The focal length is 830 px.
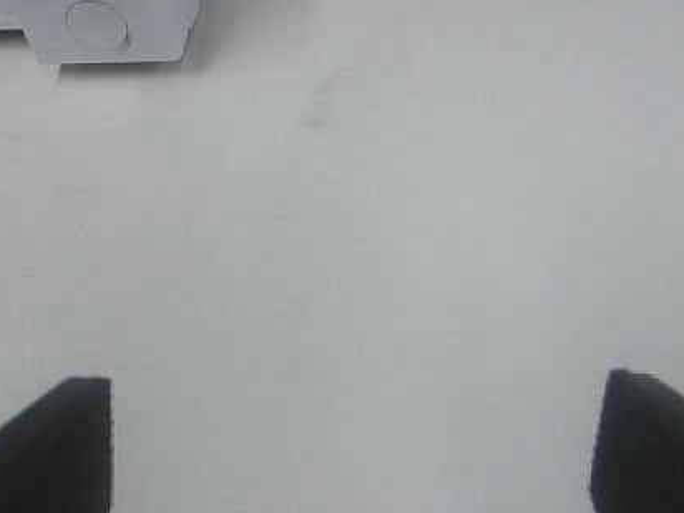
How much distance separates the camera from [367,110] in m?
0.502

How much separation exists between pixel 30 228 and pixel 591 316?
0.993ft

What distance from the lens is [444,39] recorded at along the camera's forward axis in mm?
539

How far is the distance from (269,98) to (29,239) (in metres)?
0.164

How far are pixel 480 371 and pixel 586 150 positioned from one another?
0.159 metres

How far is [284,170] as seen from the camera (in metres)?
0.477

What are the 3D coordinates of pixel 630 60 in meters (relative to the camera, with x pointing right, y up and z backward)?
(0.181, 0.123, -0.516)

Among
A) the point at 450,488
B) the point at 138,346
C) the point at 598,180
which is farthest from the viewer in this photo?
the point at 598,180

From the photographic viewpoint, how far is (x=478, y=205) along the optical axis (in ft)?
1.488

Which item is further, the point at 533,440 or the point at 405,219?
the point at 405,219

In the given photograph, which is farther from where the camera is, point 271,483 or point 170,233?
point 170,233

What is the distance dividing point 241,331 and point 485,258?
0.430 feet

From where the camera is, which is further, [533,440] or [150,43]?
[150,43]

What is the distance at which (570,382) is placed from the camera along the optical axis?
387 mm

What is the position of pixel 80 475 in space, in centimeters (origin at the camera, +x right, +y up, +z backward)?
(-3.3, -2.8, -10.7)

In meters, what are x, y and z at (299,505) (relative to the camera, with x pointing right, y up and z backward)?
(-0.018, -0.106, -0.361)

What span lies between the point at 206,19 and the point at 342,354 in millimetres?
282

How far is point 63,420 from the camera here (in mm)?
102

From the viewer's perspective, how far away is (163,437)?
15.10 inches

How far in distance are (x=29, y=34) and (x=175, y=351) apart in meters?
0.229

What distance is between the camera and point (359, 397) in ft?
1.275

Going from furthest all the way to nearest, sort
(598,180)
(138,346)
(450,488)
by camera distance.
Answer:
(598,180)
(138,346)
(450,488)

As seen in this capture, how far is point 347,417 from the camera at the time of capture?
0.383m
